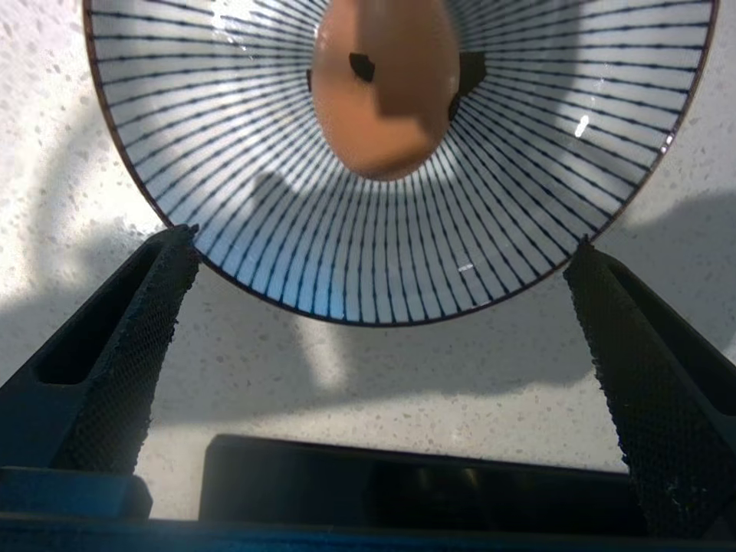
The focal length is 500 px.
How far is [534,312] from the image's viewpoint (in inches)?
9.19

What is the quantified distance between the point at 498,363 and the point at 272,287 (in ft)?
0.409

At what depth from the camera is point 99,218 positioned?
0.611ft

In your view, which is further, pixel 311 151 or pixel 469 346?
pixel 469 346

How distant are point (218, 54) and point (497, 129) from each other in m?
0.100

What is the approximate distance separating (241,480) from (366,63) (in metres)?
0.213

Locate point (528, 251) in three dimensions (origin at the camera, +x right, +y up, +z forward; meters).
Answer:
(0.060, 0.009, 0.189)

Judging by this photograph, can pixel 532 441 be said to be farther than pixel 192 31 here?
Yes

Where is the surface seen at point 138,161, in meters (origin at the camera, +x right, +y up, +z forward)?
(-0.072, 0.036, 0.151)

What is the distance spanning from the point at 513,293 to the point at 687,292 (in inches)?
4.33

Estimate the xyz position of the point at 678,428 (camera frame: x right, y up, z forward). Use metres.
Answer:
(0.051, -0.025, 0.084)

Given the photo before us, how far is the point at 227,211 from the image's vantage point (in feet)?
0.578

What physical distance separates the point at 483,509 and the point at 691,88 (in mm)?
226

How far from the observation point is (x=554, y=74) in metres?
0.172

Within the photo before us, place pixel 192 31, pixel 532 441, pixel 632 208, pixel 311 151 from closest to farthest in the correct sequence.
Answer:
pixel 192 31 < pixel 311 151 < pixel 632 208 < pixel 532 441

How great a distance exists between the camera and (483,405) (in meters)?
0.256

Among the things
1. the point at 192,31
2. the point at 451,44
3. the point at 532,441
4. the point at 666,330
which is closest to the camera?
the point at 666,330

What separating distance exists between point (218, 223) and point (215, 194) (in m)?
0.011

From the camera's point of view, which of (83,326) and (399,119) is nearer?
(83,326)

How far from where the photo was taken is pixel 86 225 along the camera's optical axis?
0.613 feet

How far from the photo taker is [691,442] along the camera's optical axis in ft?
0.267

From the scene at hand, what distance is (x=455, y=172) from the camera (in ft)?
0.610

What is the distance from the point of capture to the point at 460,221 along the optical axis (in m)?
0.194
